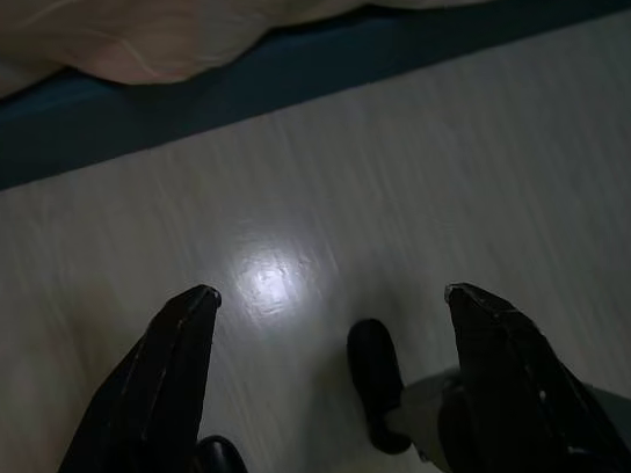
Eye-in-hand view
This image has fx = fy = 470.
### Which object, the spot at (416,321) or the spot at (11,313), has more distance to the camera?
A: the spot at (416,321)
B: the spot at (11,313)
A

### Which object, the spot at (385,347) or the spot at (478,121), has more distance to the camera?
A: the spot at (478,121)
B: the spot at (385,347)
A

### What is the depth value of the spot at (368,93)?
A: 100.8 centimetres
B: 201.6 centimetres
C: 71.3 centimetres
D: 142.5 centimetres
C

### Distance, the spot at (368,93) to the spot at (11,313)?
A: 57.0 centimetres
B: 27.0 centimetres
A

